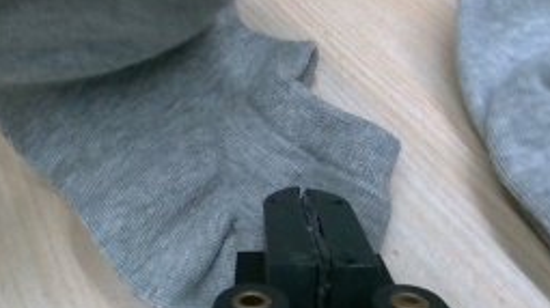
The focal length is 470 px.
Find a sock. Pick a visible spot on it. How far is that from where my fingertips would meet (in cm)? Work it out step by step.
Where the fingertips would meet: pixel (299, 225), depth ~ 11.2 cm
Sock: pixel (147, 100), depth ~ 13.4 cm
Forward = object depth - fingertip depth = 13.4 - 11.2 = 2.2 cm
Right of the fingertips ~ -4.2 cm
Down from the fingertips ~ -3.5 cm
Total distance = sqrt(forward**2 + right**2 + down**2) = sqrt(2.2**2 + (-4.2)**2 + (-3.5)**2) = 5.9 cm
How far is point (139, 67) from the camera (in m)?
0.136
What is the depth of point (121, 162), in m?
0.127
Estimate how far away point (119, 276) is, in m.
0.112
